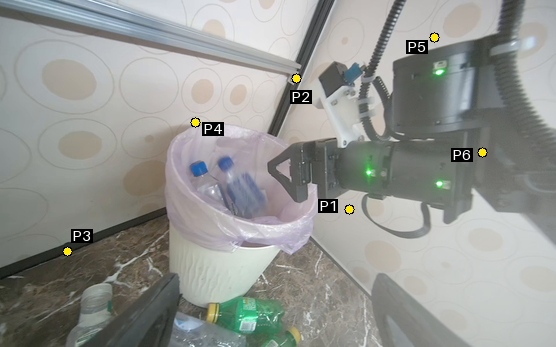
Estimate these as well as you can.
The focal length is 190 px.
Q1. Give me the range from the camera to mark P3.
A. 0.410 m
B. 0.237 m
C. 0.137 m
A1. A. 0.410 m

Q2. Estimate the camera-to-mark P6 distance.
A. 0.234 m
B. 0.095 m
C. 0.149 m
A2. C. 0.149 m

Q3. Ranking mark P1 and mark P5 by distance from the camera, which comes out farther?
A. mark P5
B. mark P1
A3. B. mark P1

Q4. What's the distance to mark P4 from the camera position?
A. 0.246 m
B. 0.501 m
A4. B. 0.501 m

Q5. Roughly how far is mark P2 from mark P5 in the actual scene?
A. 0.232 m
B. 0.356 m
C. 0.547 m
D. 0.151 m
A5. B. 0.356 m

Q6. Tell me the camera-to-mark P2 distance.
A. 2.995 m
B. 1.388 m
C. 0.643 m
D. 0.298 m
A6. C. 0.643 m

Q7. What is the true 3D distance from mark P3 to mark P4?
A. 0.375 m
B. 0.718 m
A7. A. 0.375 m

